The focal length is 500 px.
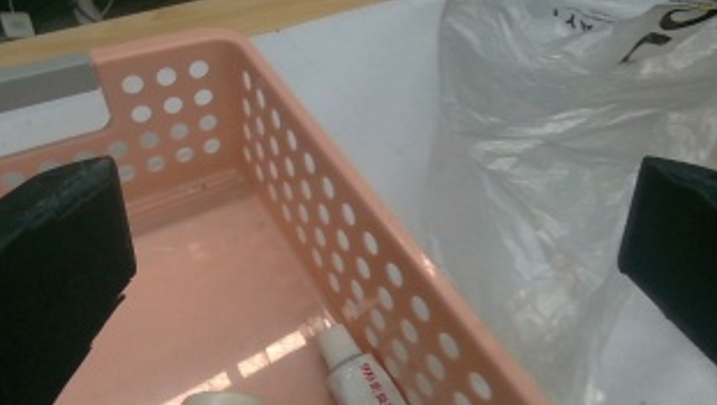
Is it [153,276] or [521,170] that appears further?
[521,170]

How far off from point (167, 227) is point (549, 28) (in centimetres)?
31.6

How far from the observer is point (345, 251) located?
0.660ft

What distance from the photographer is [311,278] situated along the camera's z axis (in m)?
0.242

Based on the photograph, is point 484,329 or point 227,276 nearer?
point 484,329

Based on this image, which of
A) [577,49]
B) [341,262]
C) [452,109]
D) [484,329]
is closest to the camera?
[484,329]

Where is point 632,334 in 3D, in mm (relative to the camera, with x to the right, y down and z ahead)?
(133, 64, 244)

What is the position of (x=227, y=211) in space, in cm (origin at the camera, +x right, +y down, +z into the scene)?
(-6.9, 0.5, 26.4)

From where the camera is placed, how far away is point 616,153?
31.4cm

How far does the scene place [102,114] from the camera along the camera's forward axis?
309 millimetres

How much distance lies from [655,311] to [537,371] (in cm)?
7.7

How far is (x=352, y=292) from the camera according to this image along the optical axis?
20.9cm

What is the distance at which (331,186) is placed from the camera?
0.194m

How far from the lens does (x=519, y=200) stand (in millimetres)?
287

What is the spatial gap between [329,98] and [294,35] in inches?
2.92

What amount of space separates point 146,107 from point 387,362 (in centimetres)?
15.6

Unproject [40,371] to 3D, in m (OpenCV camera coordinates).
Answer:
(-0.040, 0.021, 0.062)

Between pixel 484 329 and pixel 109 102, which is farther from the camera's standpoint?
pixel 109 102

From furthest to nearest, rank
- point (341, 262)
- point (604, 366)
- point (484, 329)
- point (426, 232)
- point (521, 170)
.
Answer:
point (521, 170) > point (426, 232) > point (604, 366) > point (341, 262) > point (484, 329)

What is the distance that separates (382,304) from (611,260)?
15.0 cm

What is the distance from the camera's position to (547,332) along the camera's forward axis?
240 mm

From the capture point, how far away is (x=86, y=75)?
0.205 meters
